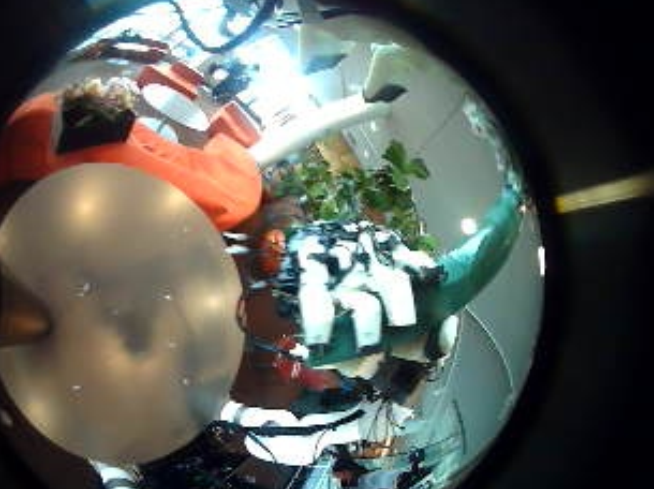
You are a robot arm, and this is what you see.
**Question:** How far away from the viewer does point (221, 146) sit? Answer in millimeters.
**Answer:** 1740 millimeters, roughly.

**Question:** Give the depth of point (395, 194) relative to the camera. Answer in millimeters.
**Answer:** Depth: 1656 millimeters.

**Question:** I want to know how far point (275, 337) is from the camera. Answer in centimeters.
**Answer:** I'd say 187.2 centimeters.

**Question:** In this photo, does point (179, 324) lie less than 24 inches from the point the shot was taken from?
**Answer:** yes

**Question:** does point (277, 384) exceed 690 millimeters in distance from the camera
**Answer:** yes

